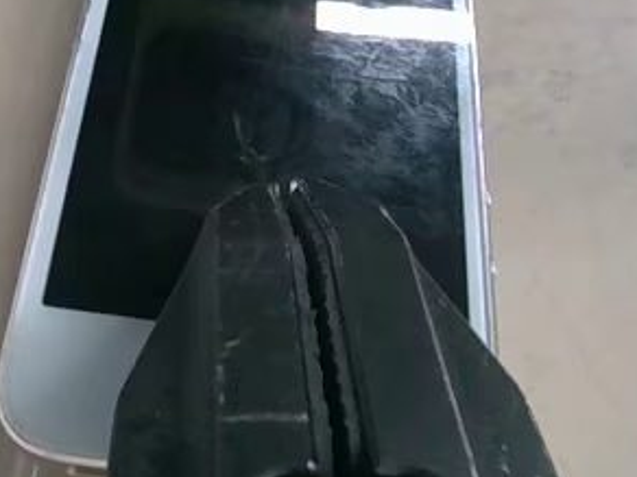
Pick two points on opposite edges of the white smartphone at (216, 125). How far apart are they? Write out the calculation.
Actual span ≈ 5.7 cm
Opposite edges: (61, 103), (480, 163)
Span in the image = √((480 − 61)² + (163 − 103)²) = 423 px
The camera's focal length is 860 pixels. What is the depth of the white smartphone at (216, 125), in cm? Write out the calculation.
Depth = focal length × actual span ÷ span in the image = 860 × 5.7 ÷ 423 = 11.6 cm
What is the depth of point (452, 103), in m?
0.12
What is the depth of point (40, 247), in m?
0.10
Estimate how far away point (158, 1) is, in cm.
12.2
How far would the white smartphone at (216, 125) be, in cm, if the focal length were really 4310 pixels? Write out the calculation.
Depth = focal length × actual span ÷ span in the image = 4310 × 5.7 ÷ 423 = 58.1 cm
